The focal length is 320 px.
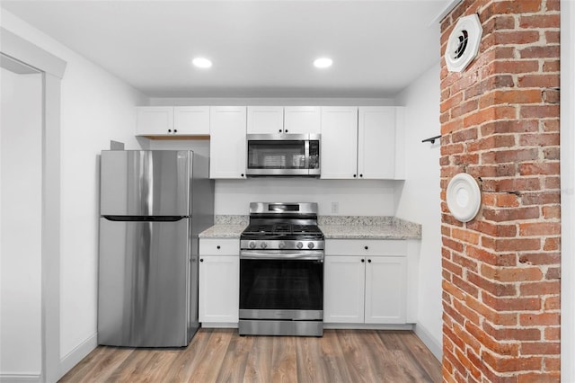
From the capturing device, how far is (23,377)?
2141 millimetres

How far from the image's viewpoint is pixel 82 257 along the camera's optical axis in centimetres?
251

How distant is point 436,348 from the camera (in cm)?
258

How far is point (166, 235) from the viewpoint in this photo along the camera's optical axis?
8.80 feet

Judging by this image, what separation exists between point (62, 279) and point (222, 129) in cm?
192

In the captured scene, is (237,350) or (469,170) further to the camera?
(237,350)

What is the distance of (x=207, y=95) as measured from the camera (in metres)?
3.54

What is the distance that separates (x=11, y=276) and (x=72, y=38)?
1.68m

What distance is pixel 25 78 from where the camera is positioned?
2.12 meters

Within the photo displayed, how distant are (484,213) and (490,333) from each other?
1.78 ft

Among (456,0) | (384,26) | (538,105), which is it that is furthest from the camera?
(384,26)

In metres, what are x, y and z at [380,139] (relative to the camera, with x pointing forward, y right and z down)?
(3.30, 0.97, -0.54)

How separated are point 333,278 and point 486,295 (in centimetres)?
166

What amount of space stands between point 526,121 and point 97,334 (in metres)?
3.38

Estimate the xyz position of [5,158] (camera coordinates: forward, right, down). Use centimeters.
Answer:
(212, -190, -22)

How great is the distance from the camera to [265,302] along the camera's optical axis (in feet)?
9.62

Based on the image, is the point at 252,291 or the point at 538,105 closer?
the point at 538,105

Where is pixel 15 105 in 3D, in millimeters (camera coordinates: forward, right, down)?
(2121, -1828, -577)

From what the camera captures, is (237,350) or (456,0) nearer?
(456,0)

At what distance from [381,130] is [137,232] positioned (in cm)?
254

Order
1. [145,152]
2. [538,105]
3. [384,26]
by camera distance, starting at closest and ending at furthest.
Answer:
[538,105], [384,26], [145,152]

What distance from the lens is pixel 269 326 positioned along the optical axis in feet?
9.56

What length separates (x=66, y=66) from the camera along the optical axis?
2330 millimetres
